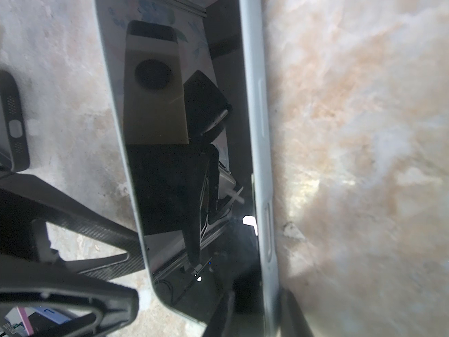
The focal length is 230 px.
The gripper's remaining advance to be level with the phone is 3.5 cm.
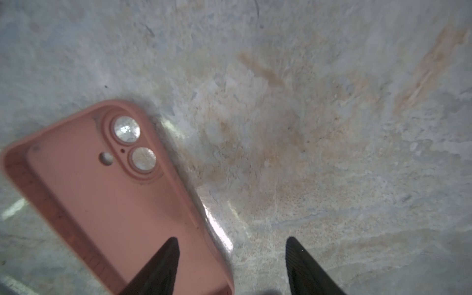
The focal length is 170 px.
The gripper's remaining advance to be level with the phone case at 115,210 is 1.7 cm.
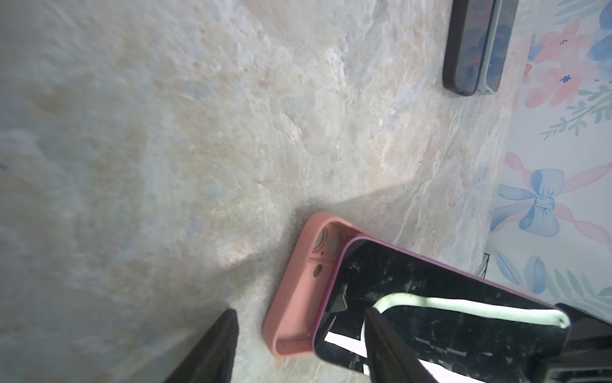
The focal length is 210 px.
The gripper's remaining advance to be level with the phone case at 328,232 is 3.3 cm.
